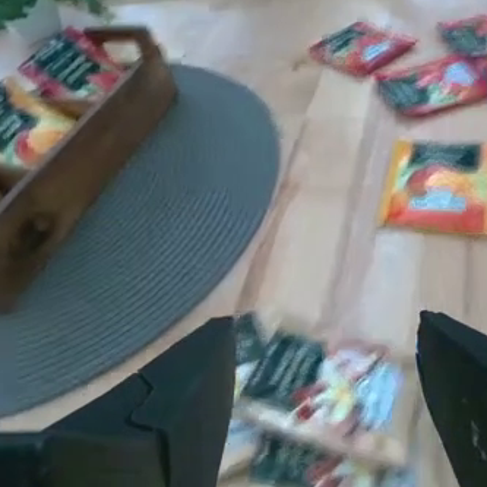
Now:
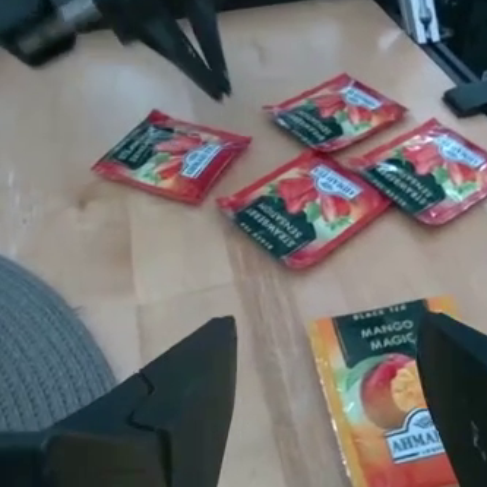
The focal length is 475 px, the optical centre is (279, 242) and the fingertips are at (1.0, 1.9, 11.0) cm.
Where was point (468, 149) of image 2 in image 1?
out of view
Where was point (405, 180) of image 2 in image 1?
out of view
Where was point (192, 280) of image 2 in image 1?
[340, 113]
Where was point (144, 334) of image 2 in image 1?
[302, 134]
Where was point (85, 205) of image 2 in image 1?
[297, 68]
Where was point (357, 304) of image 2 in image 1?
[436, 141]
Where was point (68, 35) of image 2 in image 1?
out of view
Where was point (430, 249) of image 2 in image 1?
out of view
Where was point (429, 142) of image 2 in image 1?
out of view
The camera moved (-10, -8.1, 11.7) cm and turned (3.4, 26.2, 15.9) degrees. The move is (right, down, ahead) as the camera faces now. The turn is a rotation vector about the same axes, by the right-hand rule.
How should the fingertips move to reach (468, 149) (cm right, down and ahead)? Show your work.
Match in image 1: out of view, so can't triangulate
Estimated depth ≈ 27.4 cm
Right of the camera = (x - centre x) × depth / focal length = (468 - 279) × 27.4 / 475 = 10.9 cm
Down from the camera = (y - centre y) × depth / focal length = (149 - 242) × 27.4 / 475 = -5.4 cm
From the fingertips = (right, down, depth) - fingertips = (10.9, -5.4, 27.4) - (1.0, 1.9, 11.0) = (9.9, -7.3, 16.4) cm
Is that point where the fingertips would close? no
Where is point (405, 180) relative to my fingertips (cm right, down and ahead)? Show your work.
Match in image 1: out of view, so can't triangulate
Estimated depth ≈ 25.8 cm
Right of the camera = (x - centre x) × depth / focal length = (405 - 279) × 25.8 / 475 = 6.8 cm
Down from the camera = (y - centre y) × depth / focal length = (180 - 242) × 25.8 / 475 = -3.4 cm
From the fingertips = (right, down, depth) - fingertips = (6.8, -3.4, 25.8) - (1.0, 1.9, 11.0) = (5.8, -5.3, 14.8) cm
Is that point where the fingertips would close? no
